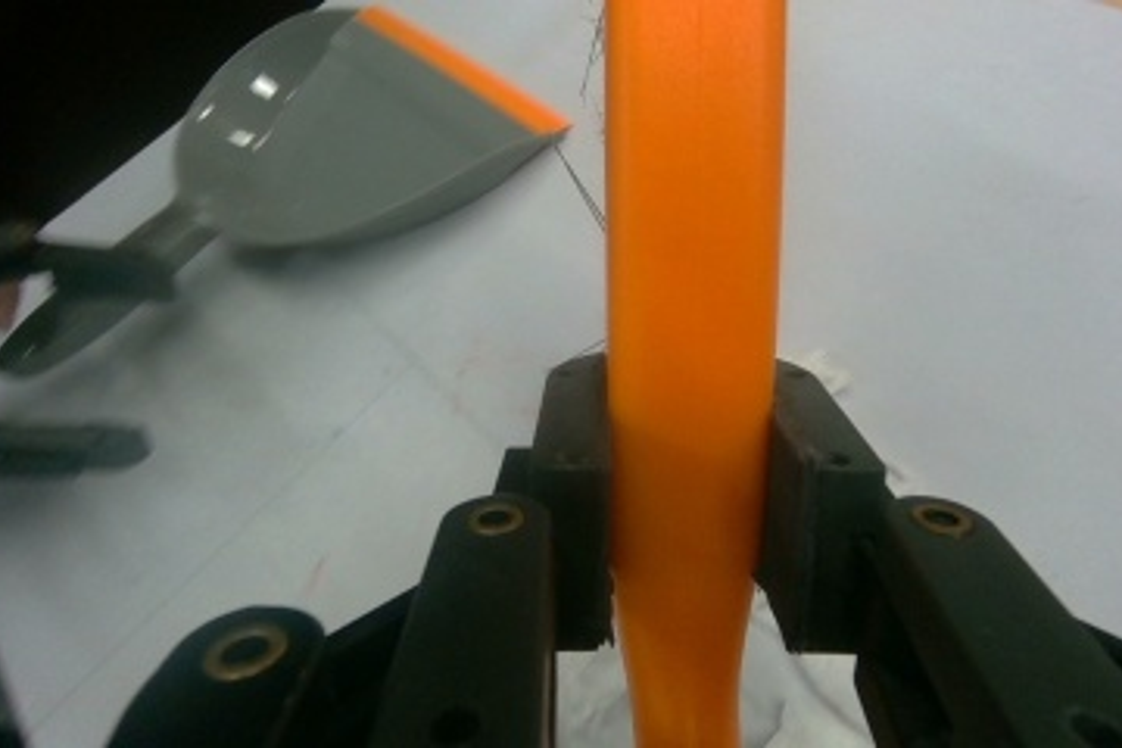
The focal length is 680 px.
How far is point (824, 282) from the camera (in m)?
0.253
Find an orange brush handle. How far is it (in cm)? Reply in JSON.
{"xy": [696, 51], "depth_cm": 7.9}
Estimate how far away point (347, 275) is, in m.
0.311
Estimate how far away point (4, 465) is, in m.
0.223
